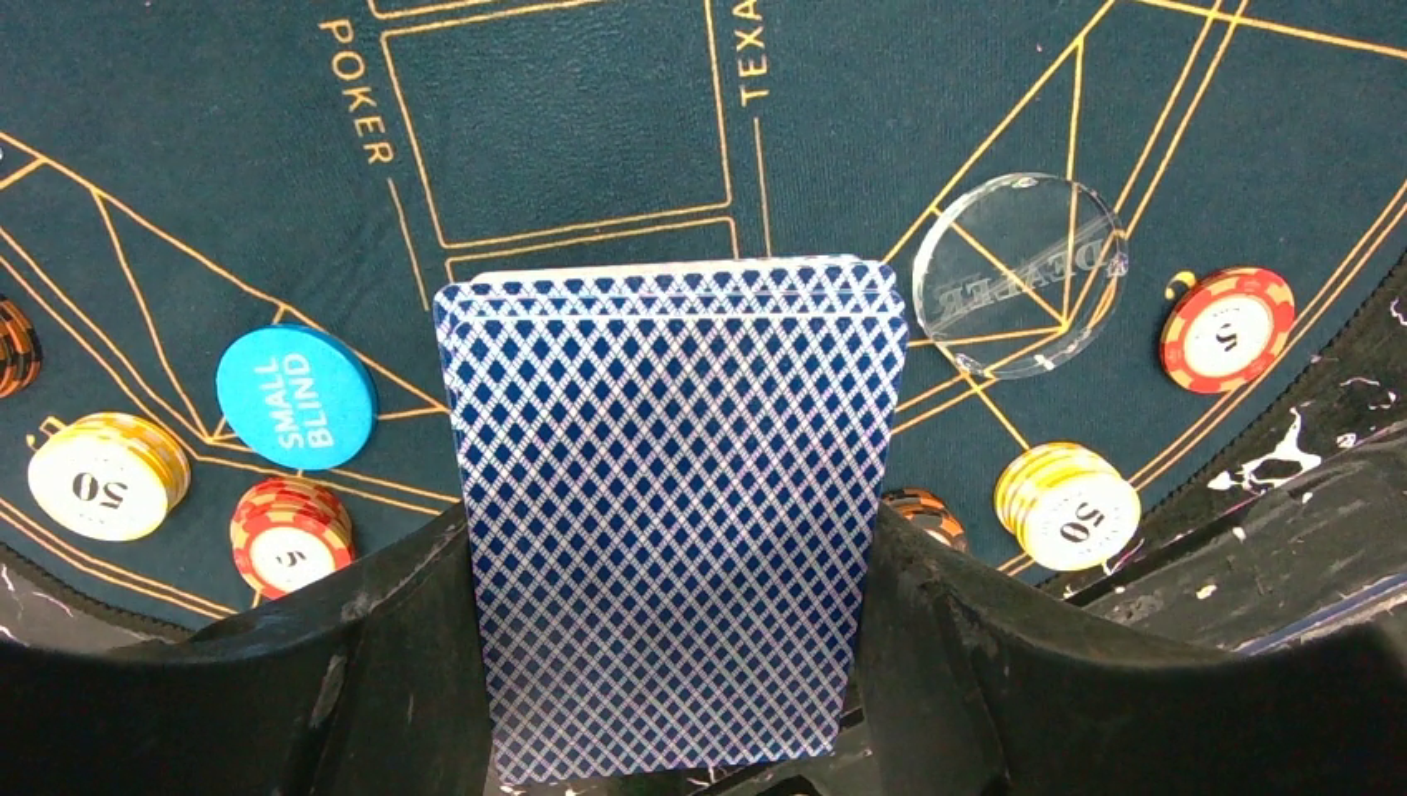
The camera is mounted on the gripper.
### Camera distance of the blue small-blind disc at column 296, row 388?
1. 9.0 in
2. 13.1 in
1

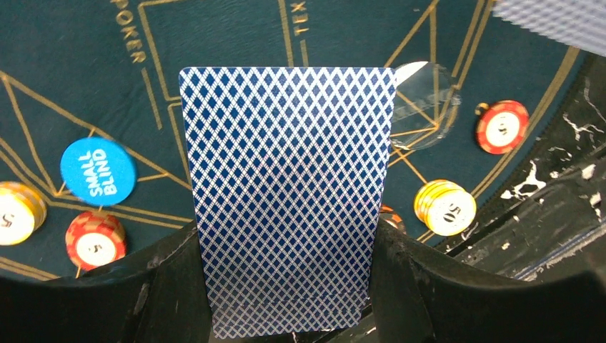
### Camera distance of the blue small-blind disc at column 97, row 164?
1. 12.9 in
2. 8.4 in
2

